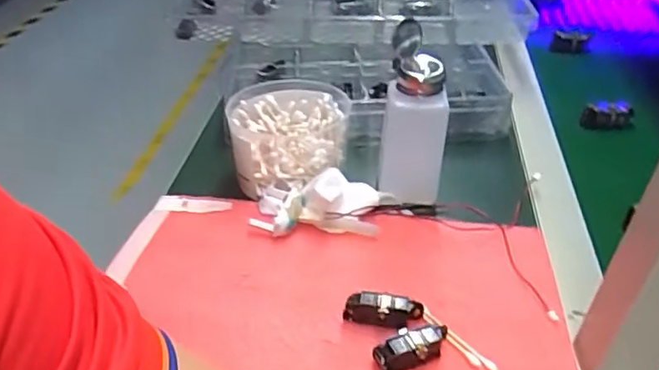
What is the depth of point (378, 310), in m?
0.408
